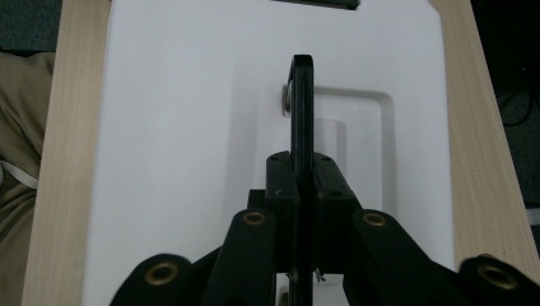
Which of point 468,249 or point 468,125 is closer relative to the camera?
point 468,249

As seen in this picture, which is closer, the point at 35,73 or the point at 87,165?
the point at 87,165

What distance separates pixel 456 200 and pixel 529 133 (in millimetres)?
1395

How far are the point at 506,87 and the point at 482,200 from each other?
1223mm

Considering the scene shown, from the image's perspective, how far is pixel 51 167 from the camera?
290 millimetres

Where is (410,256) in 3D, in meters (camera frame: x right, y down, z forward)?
(0.029, 0.022, 0.057)

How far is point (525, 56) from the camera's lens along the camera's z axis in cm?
112.2

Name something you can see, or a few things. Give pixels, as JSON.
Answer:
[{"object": "thin handle", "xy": [302, 96]}, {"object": "lid", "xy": [191, 128]}]

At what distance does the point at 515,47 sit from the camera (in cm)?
110.6

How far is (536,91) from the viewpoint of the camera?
4.578ft

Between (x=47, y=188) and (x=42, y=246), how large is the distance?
0.191 ft

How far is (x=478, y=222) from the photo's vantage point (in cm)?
36.9

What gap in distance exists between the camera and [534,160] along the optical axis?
129.7cm

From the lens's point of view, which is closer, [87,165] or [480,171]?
[87,165]

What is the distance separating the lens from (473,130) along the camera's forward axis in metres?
0.402

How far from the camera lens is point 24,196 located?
367 mm

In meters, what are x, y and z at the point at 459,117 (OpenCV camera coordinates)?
(0.277, -0.051, 0.402)

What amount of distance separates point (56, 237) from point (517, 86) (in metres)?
1.734
